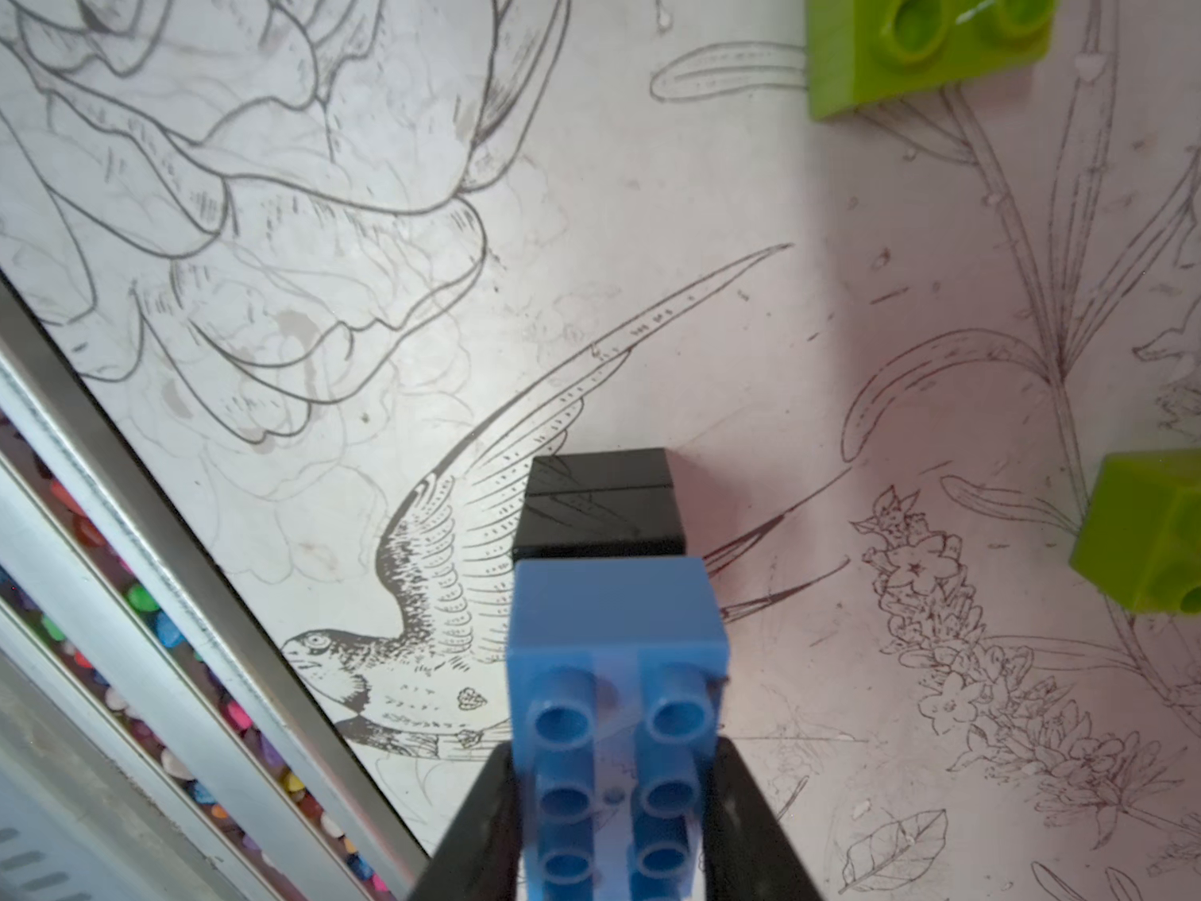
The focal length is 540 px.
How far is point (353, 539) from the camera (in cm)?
13.8
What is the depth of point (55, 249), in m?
0.110
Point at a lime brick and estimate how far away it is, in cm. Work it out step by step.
Pixel: (1193, 527)
Endpoints: (1197, 450), (1197, 613)
Apparent span = 613 - 450 = 163 px
Actual span ≈ 3.6 cm
Distance = focal length · actual span / apparent span = 540 · 3.6 / 163 = 11.9 cm
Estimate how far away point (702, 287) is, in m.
0.116
